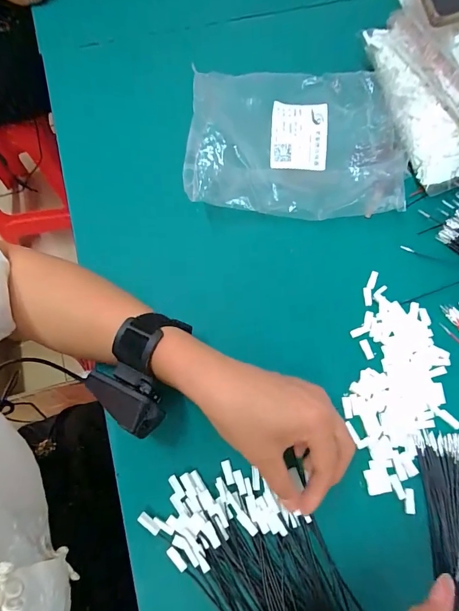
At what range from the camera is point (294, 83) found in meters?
0.419

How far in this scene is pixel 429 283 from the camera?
36.3cm

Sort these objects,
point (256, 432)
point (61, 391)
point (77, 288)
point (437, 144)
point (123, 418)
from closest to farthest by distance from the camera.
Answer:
point (256, 432) < point (123, 418) < point (77, 288) < point (437, 144) < point (61, 391)

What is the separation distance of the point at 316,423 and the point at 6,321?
10.11 inches

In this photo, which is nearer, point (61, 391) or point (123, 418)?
point (123, 418)

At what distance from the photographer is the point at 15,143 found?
943 mm

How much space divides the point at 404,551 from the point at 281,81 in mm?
484

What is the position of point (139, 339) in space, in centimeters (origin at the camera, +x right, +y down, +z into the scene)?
(-6.7, 2.8, 26.3)

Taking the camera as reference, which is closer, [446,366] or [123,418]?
[123,418]

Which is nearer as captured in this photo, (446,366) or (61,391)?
(446,366)

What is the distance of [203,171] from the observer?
361 mm

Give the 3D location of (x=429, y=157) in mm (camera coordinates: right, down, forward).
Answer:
(232, -167, 402)

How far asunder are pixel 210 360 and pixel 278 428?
0.072 m

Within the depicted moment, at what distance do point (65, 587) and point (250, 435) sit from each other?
0.181 metres

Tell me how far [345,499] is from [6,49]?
3.358 ft

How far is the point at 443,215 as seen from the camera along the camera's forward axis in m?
0.386

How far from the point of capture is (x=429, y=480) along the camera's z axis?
282 mm

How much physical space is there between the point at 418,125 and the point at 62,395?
749 mm

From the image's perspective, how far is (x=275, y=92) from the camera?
433 millimetres

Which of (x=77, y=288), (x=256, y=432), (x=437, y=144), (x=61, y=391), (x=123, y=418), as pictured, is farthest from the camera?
(x=61, y=391)

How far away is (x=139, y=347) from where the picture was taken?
0.262m

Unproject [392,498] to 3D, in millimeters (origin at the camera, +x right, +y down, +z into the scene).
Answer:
(139, 166, 278)

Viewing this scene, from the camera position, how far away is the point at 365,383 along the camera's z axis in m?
0.316
